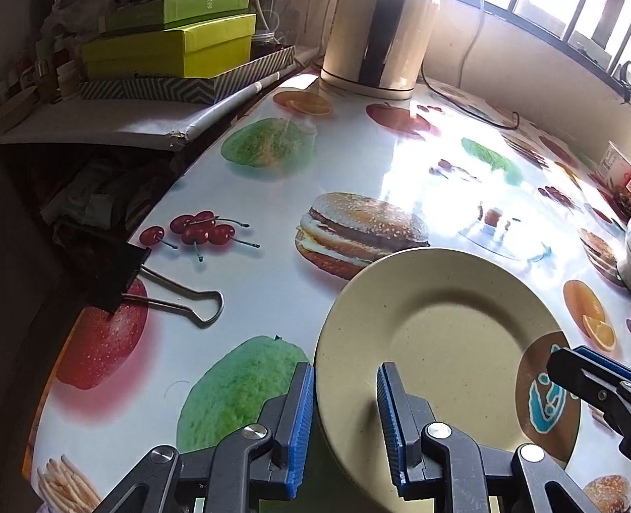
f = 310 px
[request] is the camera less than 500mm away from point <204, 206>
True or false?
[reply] true
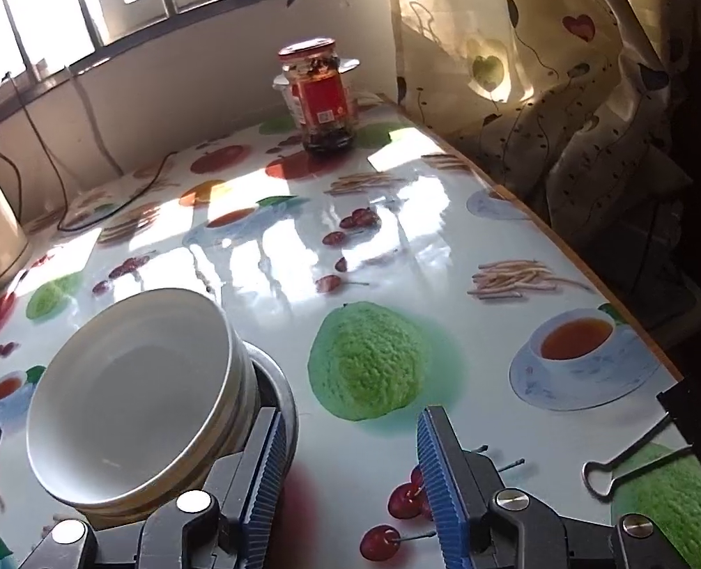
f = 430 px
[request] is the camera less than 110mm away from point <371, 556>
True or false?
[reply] false
